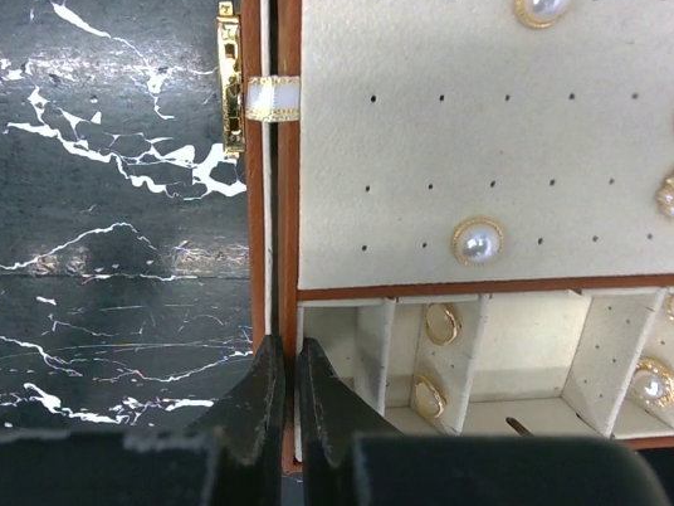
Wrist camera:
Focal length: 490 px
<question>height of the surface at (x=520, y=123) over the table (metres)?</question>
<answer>0.085 m</answer>
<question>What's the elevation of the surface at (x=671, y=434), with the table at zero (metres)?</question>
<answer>0.090 m</answer>
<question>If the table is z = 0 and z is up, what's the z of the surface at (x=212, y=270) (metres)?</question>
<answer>0.000 m</answer>
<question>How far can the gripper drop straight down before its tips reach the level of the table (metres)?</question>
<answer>0.072 m</answer>
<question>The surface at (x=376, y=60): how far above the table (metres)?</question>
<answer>0.085 m</answer>
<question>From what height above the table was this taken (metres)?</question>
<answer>0.190 m</answer>
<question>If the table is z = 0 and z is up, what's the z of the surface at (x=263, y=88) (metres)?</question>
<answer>0.087 m</answer>
